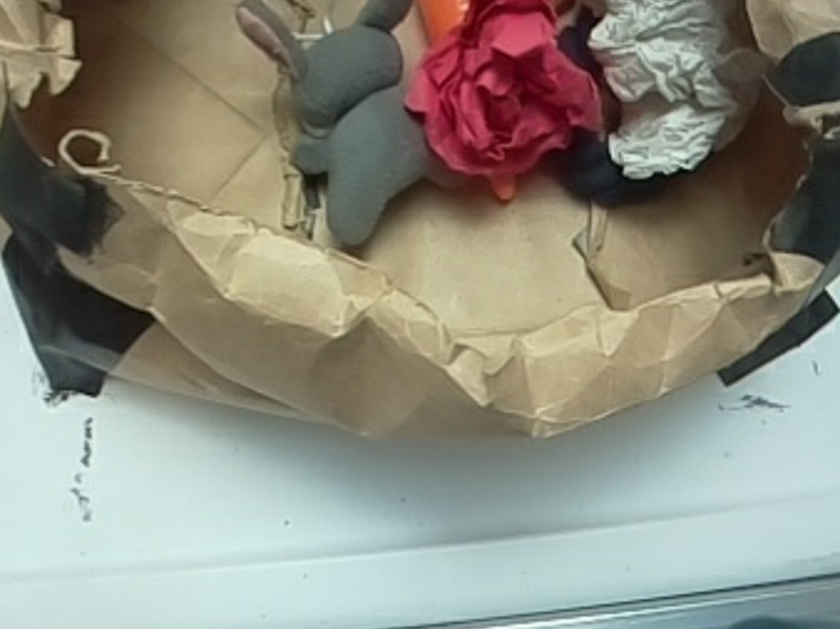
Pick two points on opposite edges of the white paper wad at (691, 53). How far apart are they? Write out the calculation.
Real span ≈ 4.3 cm
Edge pixels: (605, 71), (739, 44)
Apparent span = √((739 - 605)² + (71 - 44)²) = 137 px
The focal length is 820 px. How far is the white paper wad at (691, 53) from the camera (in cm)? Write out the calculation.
Depth = focal length · real span / apparent span = 820 · 4.3 / 137 = 25.7 cm
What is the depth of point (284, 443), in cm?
28.8
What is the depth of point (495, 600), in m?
0.281
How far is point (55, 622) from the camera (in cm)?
28.5
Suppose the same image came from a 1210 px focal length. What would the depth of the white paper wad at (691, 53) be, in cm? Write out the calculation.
Depth = focal length · real span / apparent span = 1210 · 4.3 / 137 = 38.0 cm
